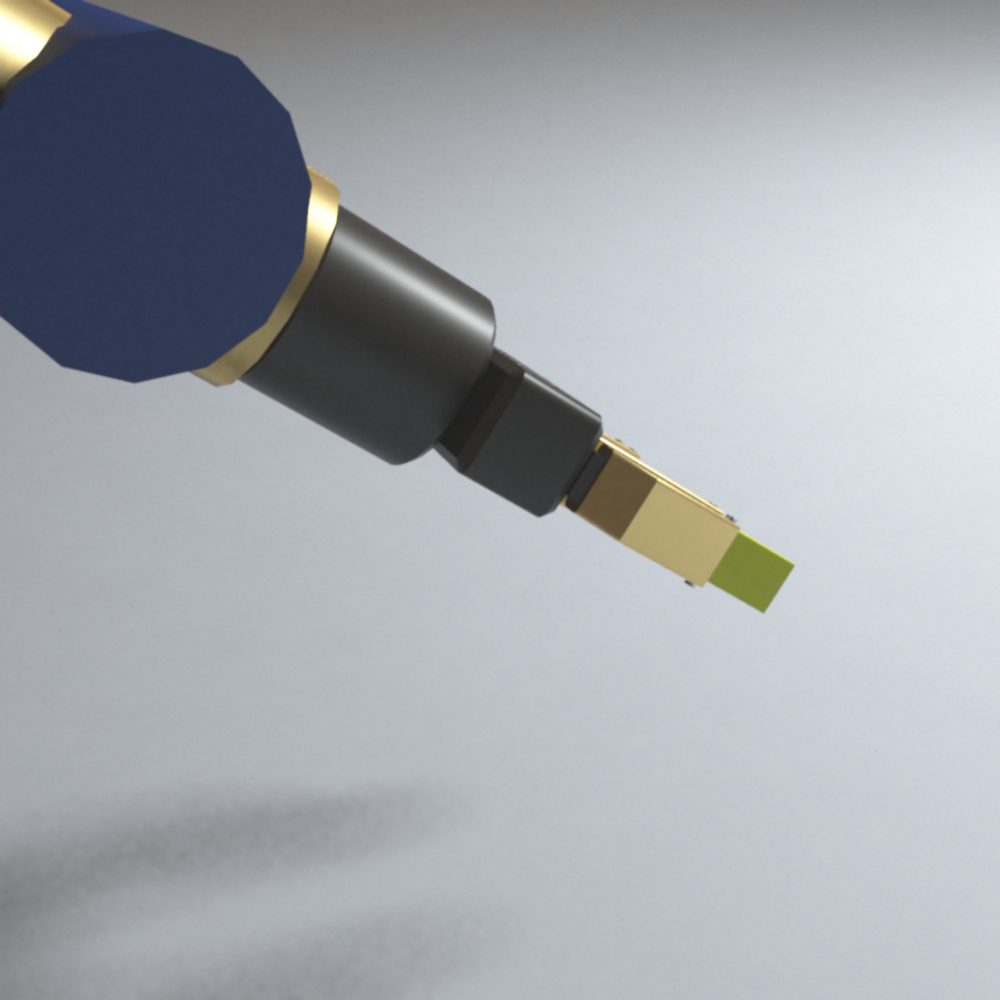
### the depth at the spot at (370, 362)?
0.523 m

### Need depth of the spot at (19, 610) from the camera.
0.833 m

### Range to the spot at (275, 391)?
0.533 m

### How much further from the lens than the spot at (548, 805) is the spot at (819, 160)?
1.040 m

